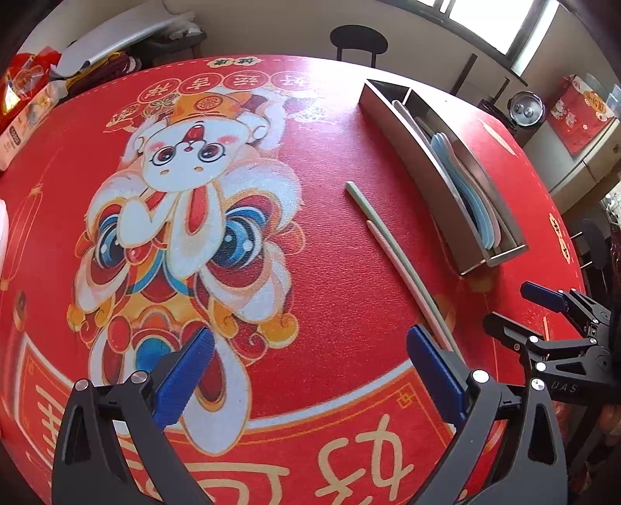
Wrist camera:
Ranking the steel utensil tray @ [411, 155] and the green chopstick @ [388, 233] by distance from the camera, which comes out farther?
=> the steel utensil tray
pixel [422, 361] vs pixel [497, 192], which is further away
=> pixel [497, 192]
I want to know how far the pink chopstick @ [392, 256] is from the camera. (Unit: cm)
=> 18.0 cm
Camera-to-pixel [288, 168] range in cm?
=> 20.6 cm
What is the depth separation between pixel [356, 382] and pixel [400, 163], the farther of the two in cm?
=> 9.5 cm
Please tell me the depth of pixel [416, 268] as seen from the camera. (Unit: cm)
=> 18.4 cm
I'd like the distance from the camera to pixel [174, 160]. (Unit: cm)
=> 19.4 cm
